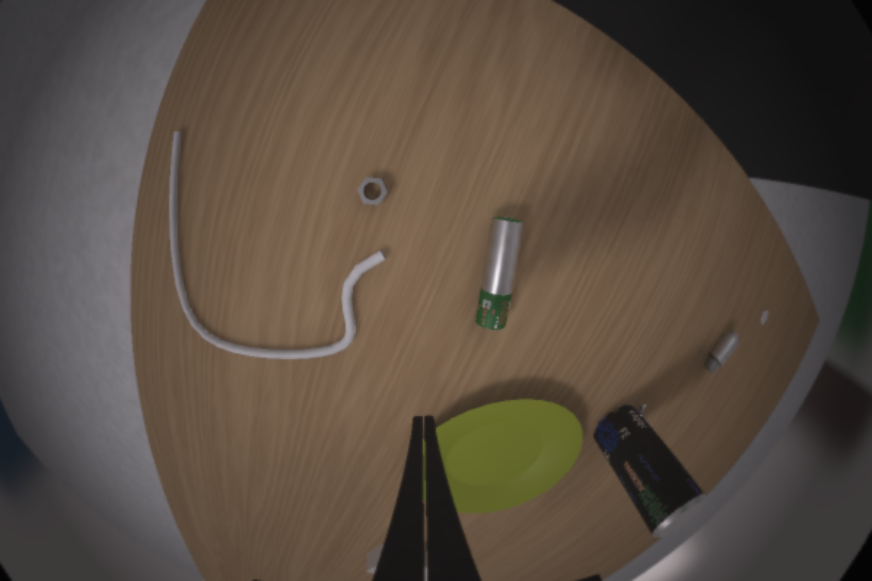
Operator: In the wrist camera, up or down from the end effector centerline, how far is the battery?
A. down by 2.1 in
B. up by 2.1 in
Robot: B
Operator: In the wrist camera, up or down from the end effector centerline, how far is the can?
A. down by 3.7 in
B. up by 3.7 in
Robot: A
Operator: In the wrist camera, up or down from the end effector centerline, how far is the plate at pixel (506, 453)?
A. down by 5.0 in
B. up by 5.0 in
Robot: A
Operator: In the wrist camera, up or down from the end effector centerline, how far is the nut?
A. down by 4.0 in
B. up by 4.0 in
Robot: B
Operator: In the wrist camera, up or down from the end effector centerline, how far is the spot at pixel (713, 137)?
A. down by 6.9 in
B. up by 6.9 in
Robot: B
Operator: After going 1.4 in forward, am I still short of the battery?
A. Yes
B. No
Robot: A
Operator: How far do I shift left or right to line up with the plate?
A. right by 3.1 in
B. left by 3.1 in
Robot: A
